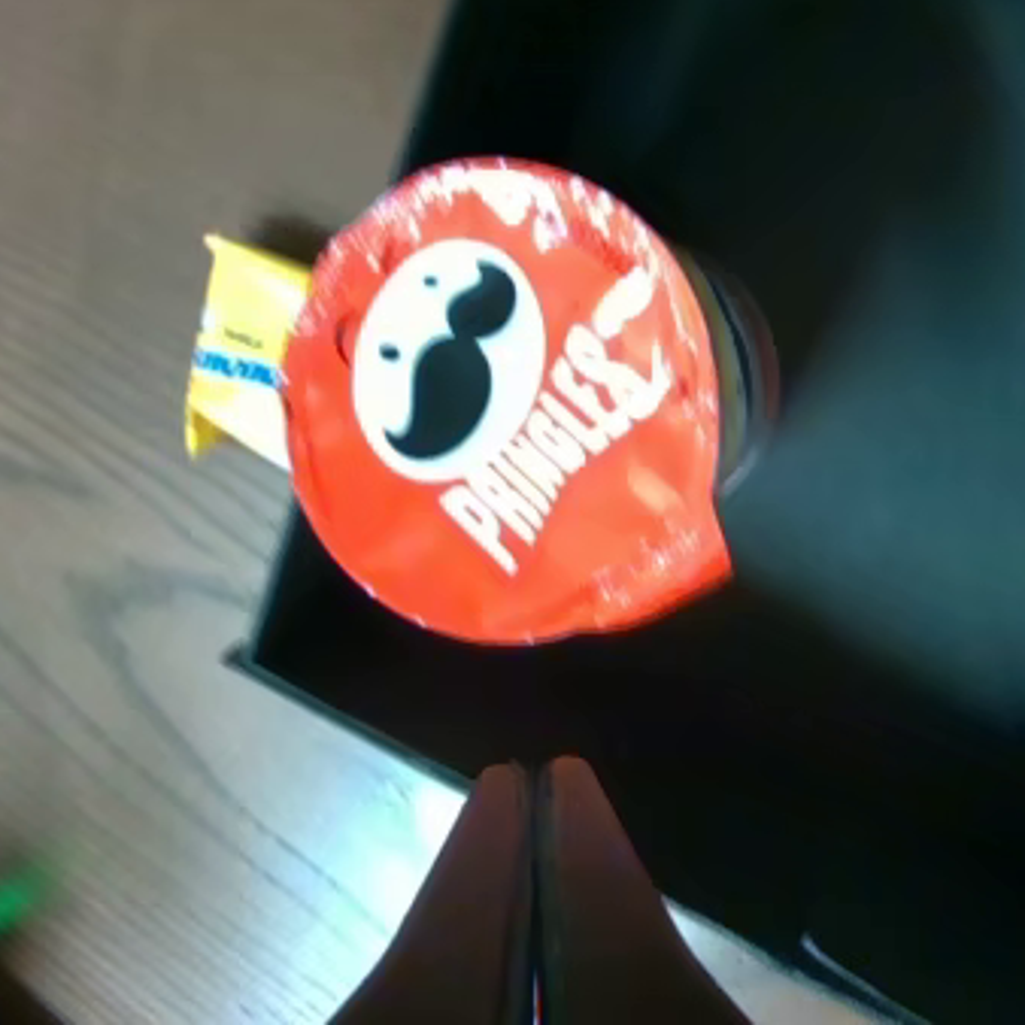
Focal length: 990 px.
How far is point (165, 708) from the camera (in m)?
0.306
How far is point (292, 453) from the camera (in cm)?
15.8
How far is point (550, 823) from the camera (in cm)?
8.0
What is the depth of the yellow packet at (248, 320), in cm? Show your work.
True size ~ 4.8 cm
Edges: (235, 438), (257, 251)
Size in the image = sqrt((257 - 235)**2 + (438 - 251)**2) = 188 px
Distance from the camera = focal length * true size / size in the image = 990 * 4.8 / 188 = 25.3 cm
